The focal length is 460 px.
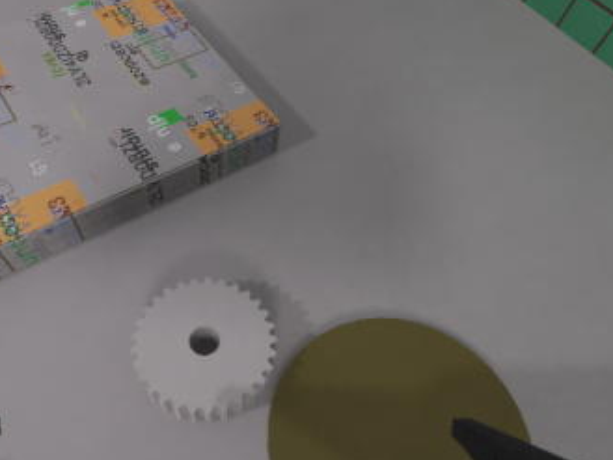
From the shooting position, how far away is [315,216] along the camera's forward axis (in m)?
0.213

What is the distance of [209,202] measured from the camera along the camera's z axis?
209 millimetres

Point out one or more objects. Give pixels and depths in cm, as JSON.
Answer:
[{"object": "gear", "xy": [202, 324], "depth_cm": 15.8}, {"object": "book", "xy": [12, 148], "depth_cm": 18.8}, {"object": "coaster", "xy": [382, 410], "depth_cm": 16.1}]

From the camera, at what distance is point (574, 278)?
8.48 inches

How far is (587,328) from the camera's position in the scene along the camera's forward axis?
201mm

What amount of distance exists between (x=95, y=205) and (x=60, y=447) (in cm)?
9.3

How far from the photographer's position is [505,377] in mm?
182

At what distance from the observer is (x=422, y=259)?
20.8 cm

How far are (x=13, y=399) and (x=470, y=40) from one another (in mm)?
306

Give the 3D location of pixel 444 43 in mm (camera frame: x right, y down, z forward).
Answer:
(76, -103, 302)

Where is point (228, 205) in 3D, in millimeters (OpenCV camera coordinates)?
(-38, -9, 209)

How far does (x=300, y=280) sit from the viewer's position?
193 millimetres

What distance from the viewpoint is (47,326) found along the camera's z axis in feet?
0.531
